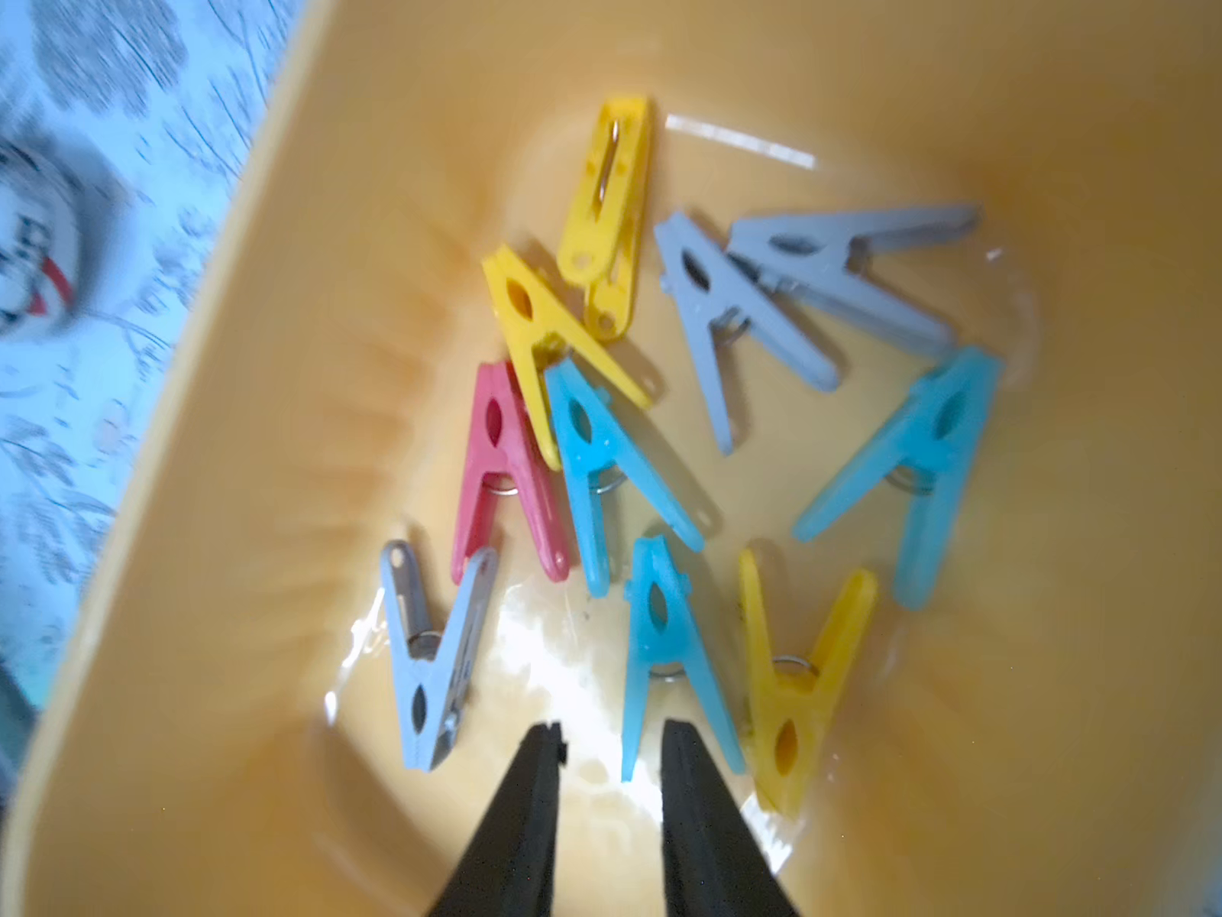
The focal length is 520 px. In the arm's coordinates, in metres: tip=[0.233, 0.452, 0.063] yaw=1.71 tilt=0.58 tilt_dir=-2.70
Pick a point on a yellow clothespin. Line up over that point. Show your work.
Yellow clothespin: pixel (792, 698)
Going straight down, the gripper lands at: (637, 688)
Error right in the picture ≈ 0.037 m
Error up in the picture ≈ 0.002 m
Picture right, in the arm's axes = (cos(yaw), sin(yaw)) = (cos(1.71), sin(1.71)) = (-0.139, 0.990)
Picture up, in the arm's axes = (-sin(yaw), cos(yaw)) = (-0.990, -0.139)
Move = error right · picture right + error up · picture up = 0.037 · (-0.139, 0.990) + 0.002 · (-0.990, -0.139) = (-0.007, 0.036) m
New position = tip + move = (0.233, 0.452) + (-0.007, 0.036) = (0.226, 0.488) m
Length of the move = √((-0.007)² + 0.036²) = 0.037 m
Lined up already (within 0.02 m)? 0.037 ≥ 0.02, so no
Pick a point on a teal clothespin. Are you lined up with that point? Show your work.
Teal clothespin: pixel (664, 638)
Going straight down, the gripper lands at: (637, 688)
Error right in the picture ≈ 0.008 m
Error up in the picture ≈ 0.013 m
Picture right, in the arm's axes = (cos(yaw), sin(yaw)) = (cos(1.71), sin(1.71)) = (-0.139, 0.990)
Picture up, in the arm's axes = (-sin(yaw), cos(yaw)) = (-0.990, -0.139)
Move = error right · picture right + error up · picture up = 0.008 · (-0.139, 0.990) + 0.013 · (-0.990, -0.139) = (-0.014, 0.006) m
New position = tip + move = (0.233, 0.452) + (-0.014, 0.006) = (0.219, 0.458) m
Length of the move = √((-0.014)² + 0.006²) = 0.015 m
Lined up (within 0.02 m)? 0.015 < 0.02, so yes
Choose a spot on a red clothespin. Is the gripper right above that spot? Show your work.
Red clothespin: pixel (502, 447)
Going straight down, the gripper lands at: (637, 688)
Error right in the picture ≈ -0.035 m
Error up in the picture ≈ 0.056 m
Picture right, in the arm's axes = (cos(yaw), sin(yaw)) = (cos(1.71), sin(1.71)) = (-0.139, 0.990)
Picture up, in the arm's axes = (-sin(yaw), cos(yaw)) = (-0.990, -0.139)
Move = error right · picture right + error up · picture up = -0.035 · (-0.139, 0.990) + 0.056 · (-0.990, -0.139) = (-0.051, -0.042) m
New position = tip + move = (0.233, 0.452) + (-0.051, -0.042) = (0.182, 0.410) m
Length of the move = √((-0.051)² + (-0.042)²) = 0.066 m
Lined up (within 0.02 m)? 0.066 ≥ 0.02, so no
